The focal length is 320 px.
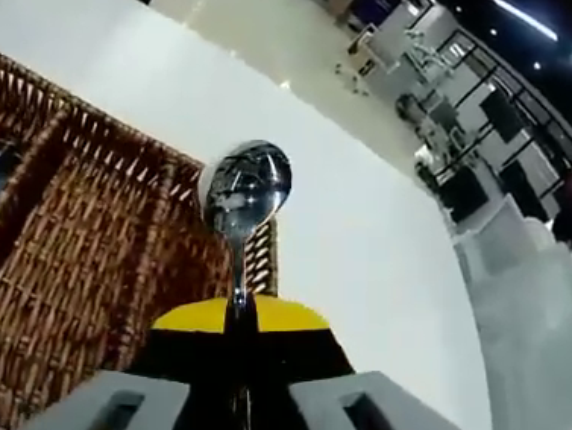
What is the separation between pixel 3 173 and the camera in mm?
146

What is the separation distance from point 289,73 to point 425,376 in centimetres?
259.4

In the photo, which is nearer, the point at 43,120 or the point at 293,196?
the point at 43,120

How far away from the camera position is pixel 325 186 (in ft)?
1.38

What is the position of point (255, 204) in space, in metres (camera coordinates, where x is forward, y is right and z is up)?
(0.131, -0.012, 0.004)

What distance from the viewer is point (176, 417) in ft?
0.18

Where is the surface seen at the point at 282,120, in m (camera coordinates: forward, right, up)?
(0.434, -0.003, 0.130)

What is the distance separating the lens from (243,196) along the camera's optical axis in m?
0.13

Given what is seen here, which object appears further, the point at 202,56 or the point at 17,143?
the point at 202,56

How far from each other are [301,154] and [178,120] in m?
0.17

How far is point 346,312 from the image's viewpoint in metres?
0.32

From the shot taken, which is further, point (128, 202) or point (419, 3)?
point (419, 3)

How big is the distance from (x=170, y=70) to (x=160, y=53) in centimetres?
3.3

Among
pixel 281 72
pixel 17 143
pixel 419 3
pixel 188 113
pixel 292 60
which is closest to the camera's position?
pixel 17 143

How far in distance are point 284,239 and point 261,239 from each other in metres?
0.08

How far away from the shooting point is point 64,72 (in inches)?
8.89

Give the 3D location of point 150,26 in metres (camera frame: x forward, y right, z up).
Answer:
(0.352, -0.179, 0.252)

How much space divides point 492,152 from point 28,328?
16.422ft

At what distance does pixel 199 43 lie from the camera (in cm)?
40.6

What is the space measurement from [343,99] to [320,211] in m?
2.98

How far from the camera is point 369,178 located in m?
0.53

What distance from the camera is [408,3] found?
4391 mm

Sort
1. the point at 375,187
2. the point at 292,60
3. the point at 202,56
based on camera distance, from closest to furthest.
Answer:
the point at 202,56
the point at 375,187
the point at 292,60
